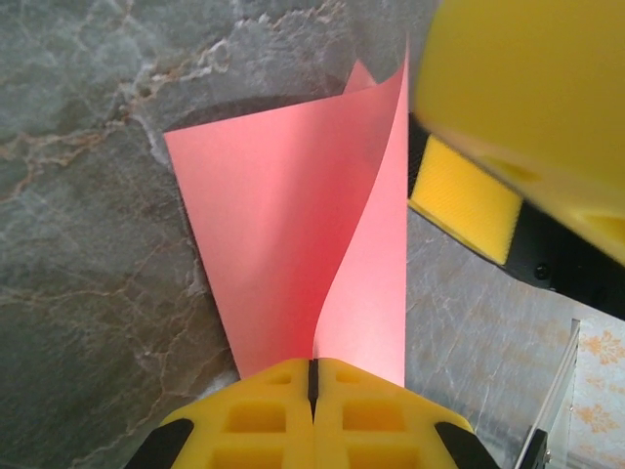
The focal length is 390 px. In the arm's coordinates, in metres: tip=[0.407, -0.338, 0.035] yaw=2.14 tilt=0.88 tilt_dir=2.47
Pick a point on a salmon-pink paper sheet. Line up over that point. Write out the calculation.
Salmon-pink paper sheet: pixel (294, 190)
Spot straight below the gripper: (280, 362)
Gap right in the image ≈ 0.007 m
Gap up in the image ≈ 0.044 m
Image right, in the arm's axes = (cos(yaw), sin(yaw)) = (cos(2.14), sin(2.14)) = (-0.539, 0.842)
Image up, in the arm's axes = (-sin(yaw), cos(yaw)) = (-0.842, -0.539)
Move = gap right × image right + gap up × image up = 0.007 × (-0.539, 0.842) + 0.044 × (-0.842, -0.539) = (-0.041, -0.018) m
Target = tip + move = (0.407, -0.338) + (-0.041, -0.018) = (0.366, -0.356) m
Length of the move = √((-0.041)² + (-0.018)²) = 0.045 m
Lined up before the move (within 0.02 m)? 0.045 ≥ 0.02, so no
